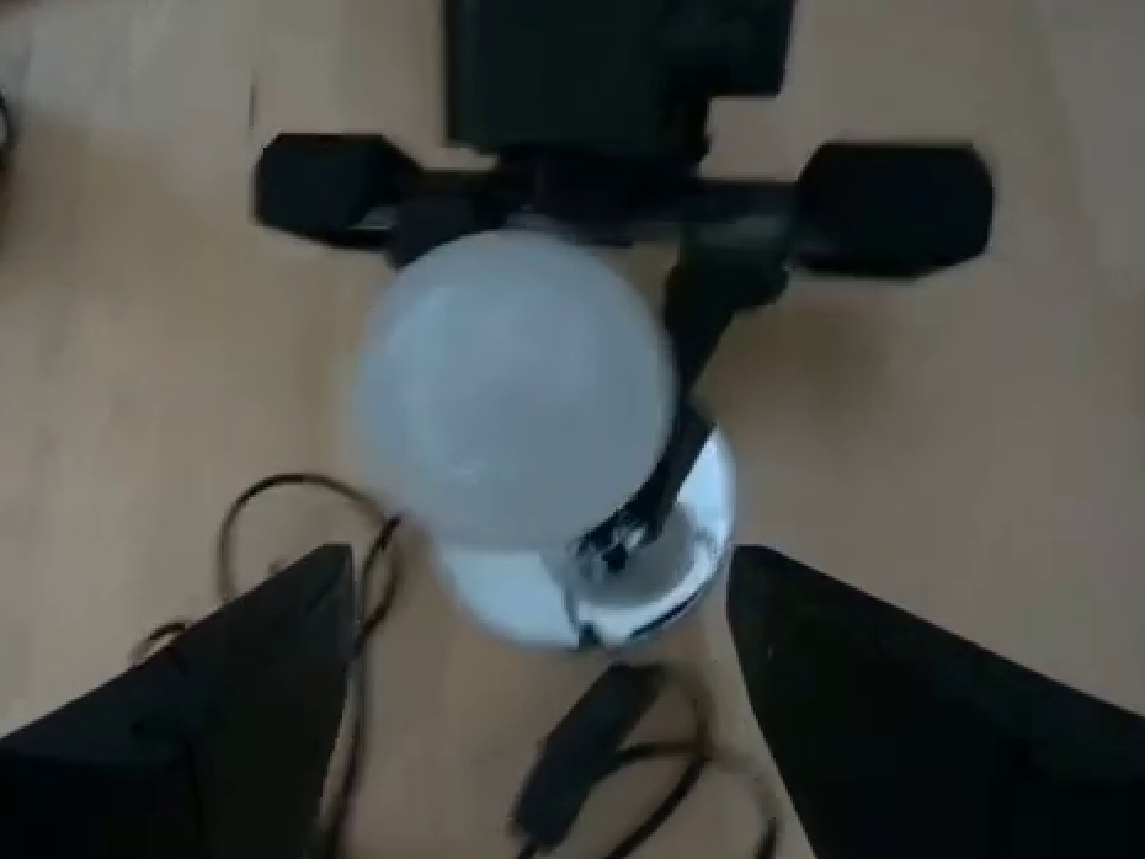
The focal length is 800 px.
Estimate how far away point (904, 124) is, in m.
0.27
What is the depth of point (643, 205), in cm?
20.5
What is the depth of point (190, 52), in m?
0.38
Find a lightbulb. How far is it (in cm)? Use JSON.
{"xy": [513, 397], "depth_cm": 13.0}
